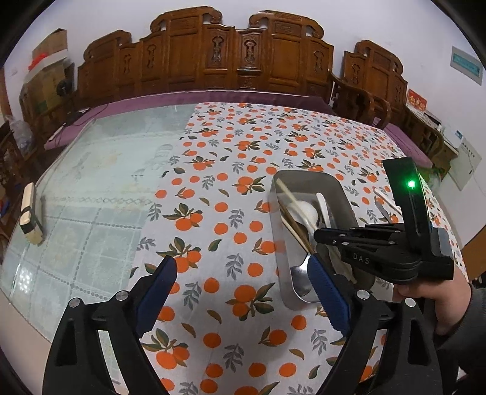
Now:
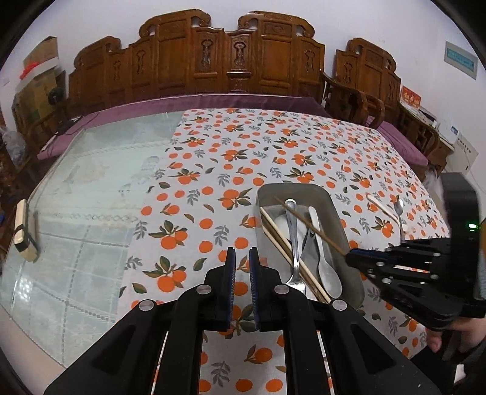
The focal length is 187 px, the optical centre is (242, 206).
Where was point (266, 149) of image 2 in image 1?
[278, 141]
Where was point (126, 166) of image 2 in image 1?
[139, 153]
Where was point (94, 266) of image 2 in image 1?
[103, 247]
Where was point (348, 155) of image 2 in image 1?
[356, 151]
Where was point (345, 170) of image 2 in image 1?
[353, 165]
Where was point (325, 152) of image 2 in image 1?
[334, 148]
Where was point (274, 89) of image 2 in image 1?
[283, 87]
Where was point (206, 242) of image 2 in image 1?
[221, 224]
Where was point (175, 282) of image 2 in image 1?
[190, 262]
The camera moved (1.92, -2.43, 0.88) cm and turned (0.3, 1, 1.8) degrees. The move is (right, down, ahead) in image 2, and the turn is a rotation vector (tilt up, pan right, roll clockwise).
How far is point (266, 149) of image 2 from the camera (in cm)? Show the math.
Match in image 1: (278, 141)
Lens distortion: small
Without the rotation = (278, 141) rotated by (-0.3, -1, -1.8) degrees = (273, 141)
Shift in y = 141 - 149 = -8 px, too small to triangulate
Estimated depth: about 44.8 cm
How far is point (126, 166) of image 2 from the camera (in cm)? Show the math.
Match in image 1: (139, 153)
Lens distortion: too large to triangulate
Estimated depth: about 39.7 cm
